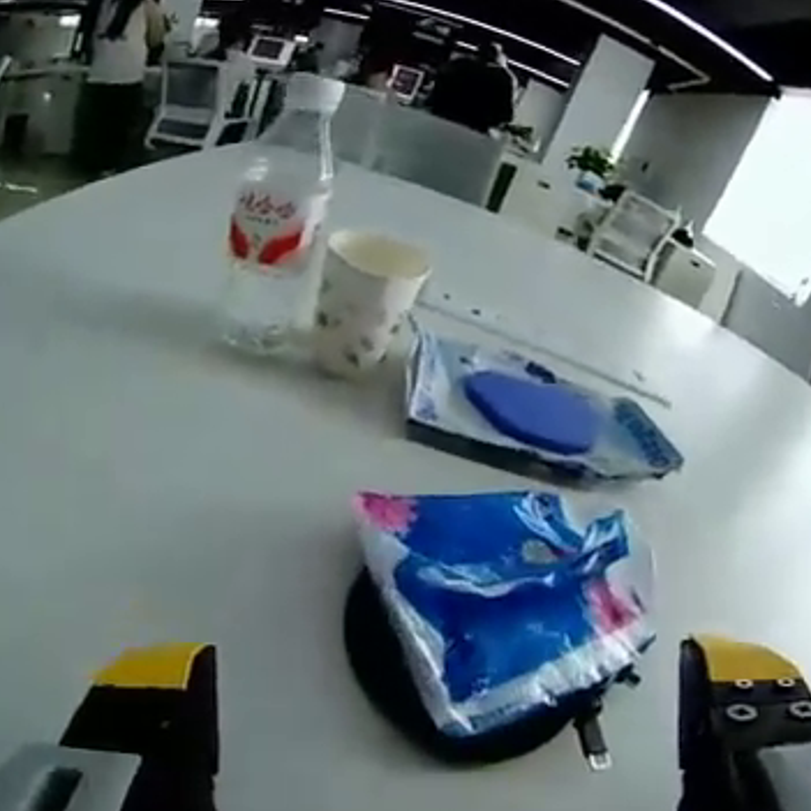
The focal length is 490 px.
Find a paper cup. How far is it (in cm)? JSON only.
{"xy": [375, 276], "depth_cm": 25.7}
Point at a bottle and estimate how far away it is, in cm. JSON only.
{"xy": [283, 197], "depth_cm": 23.3}
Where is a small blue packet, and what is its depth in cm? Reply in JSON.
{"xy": [514, 594], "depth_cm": 18.9}
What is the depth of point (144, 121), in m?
2.048
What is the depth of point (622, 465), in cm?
33.5
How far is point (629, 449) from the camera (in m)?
0.357
